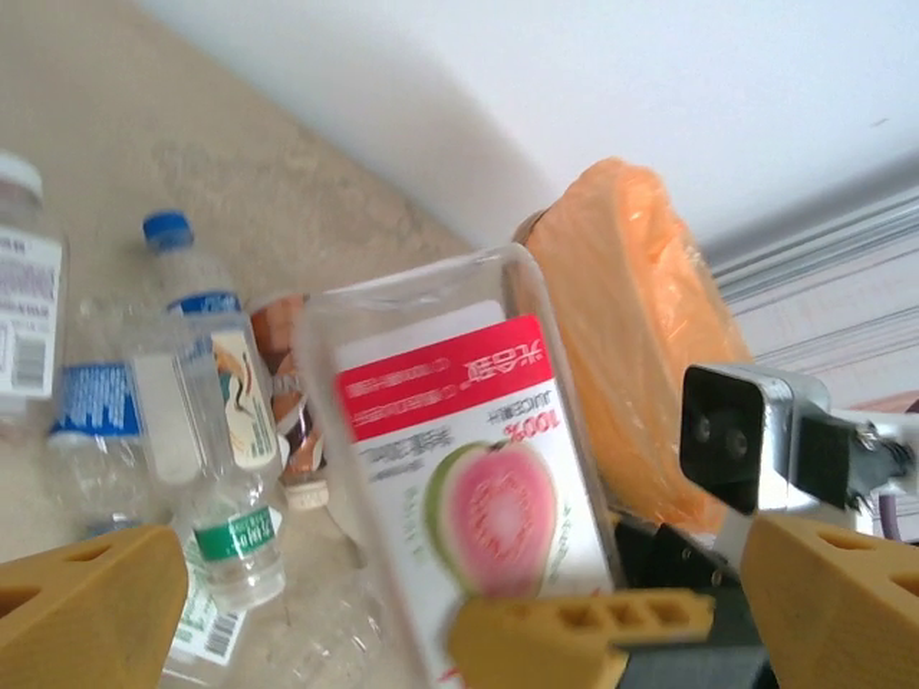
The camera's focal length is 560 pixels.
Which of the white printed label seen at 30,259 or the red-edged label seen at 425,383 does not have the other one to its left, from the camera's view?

the white printed label

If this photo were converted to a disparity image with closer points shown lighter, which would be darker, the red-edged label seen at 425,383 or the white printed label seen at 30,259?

the white printed label

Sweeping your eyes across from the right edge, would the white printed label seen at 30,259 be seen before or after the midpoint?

after

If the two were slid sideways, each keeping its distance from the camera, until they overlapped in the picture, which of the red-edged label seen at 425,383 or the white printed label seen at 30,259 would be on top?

the red-edged label

